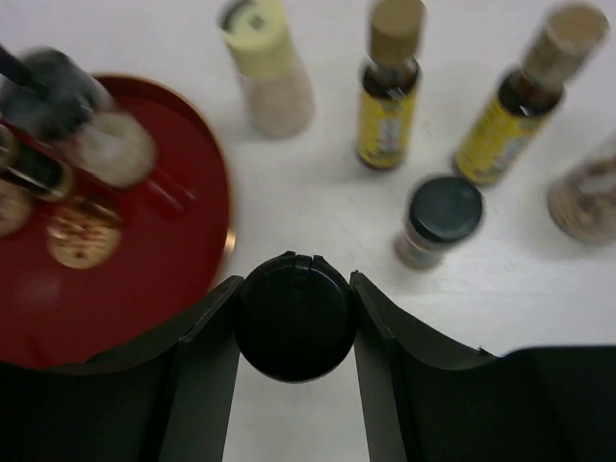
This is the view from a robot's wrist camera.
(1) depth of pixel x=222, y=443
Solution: 0.112 m
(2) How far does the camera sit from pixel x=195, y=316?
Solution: 0.101 m
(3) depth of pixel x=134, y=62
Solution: 0.387 m
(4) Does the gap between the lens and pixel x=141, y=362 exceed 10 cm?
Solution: No
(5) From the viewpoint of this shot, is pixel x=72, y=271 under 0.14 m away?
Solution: No
